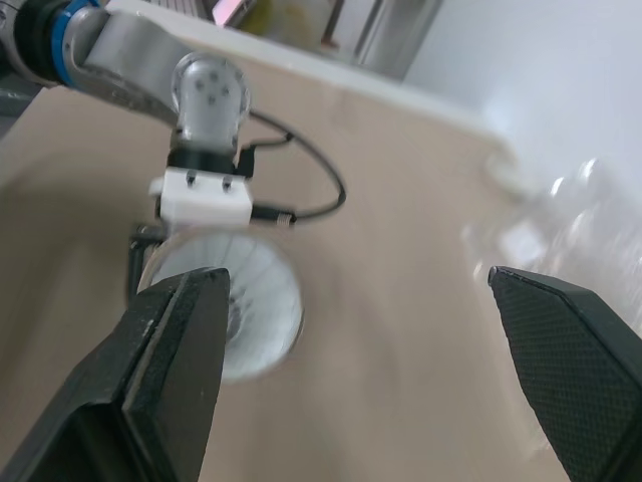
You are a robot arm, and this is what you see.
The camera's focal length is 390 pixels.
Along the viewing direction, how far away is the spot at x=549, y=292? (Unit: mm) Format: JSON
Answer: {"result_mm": 78}
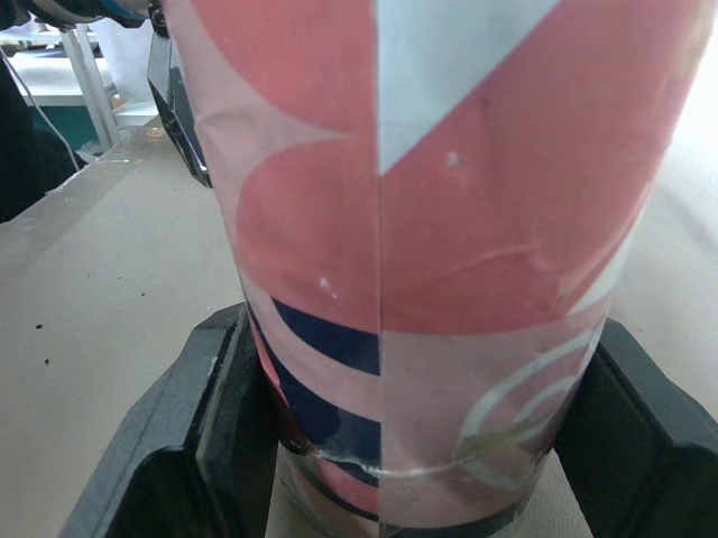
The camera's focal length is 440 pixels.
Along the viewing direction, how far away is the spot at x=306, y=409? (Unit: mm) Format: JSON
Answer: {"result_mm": 62}
